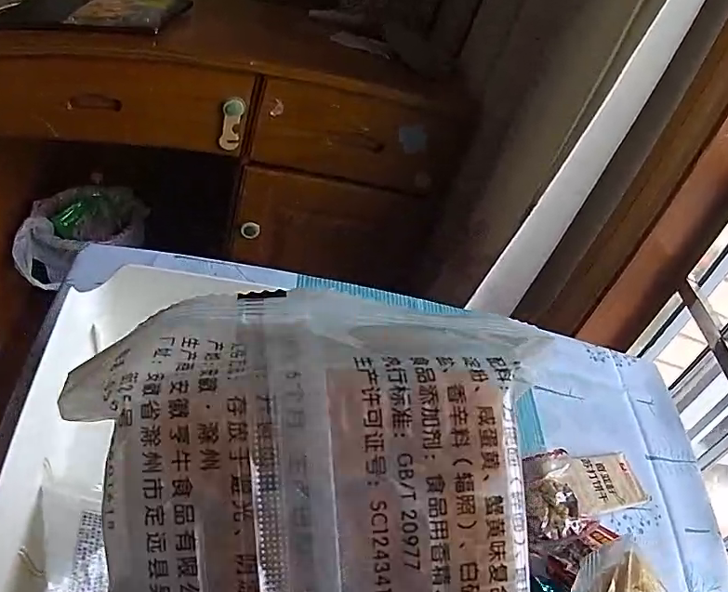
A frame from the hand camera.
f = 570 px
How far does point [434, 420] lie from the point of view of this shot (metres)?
In this image, the depth of point [434, 420] is roughly 0.096 metres.

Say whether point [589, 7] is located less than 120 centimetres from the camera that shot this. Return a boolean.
true

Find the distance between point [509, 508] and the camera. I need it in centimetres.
The distance from the camera to point [509, 508] is 9.3 centimetres.

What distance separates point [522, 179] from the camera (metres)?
Point [522, 179] has a depth from the camera of 0.737 metres.

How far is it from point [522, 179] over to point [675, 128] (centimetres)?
The actual distance between point [522, 179] and point [675, 128] is close to 22.4 centimetres.

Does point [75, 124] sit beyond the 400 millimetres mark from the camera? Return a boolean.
true

